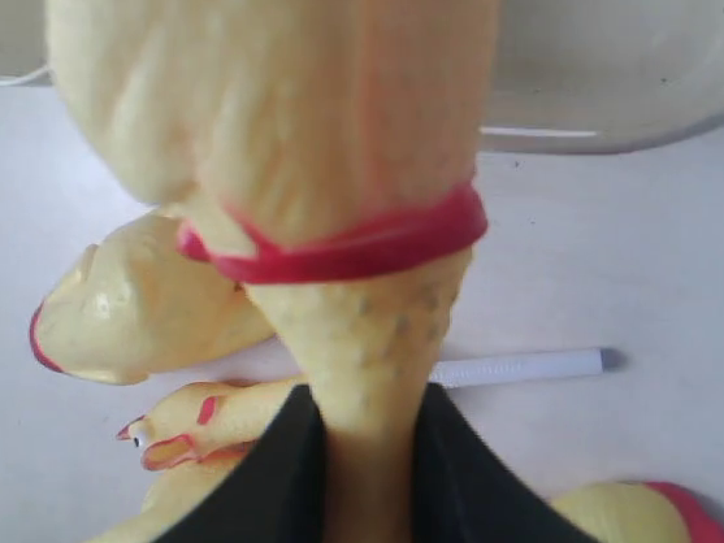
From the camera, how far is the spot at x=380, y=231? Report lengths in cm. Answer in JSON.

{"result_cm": 8.2}

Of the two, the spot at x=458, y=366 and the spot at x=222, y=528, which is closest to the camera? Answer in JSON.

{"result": "spot at x=222, y=528"}

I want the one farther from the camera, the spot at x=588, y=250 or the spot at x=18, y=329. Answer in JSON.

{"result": "spot at x=18, y=329"}

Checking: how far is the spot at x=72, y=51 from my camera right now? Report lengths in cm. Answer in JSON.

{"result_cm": 7.2}

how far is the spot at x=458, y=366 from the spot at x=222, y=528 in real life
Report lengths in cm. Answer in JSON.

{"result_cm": 24.2}

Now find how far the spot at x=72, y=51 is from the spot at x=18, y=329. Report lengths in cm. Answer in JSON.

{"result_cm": 42.8}

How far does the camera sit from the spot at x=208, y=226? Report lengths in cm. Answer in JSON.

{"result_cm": 8.1}

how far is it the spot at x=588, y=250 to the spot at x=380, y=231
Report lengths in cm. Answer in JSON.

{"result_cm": 21.8}

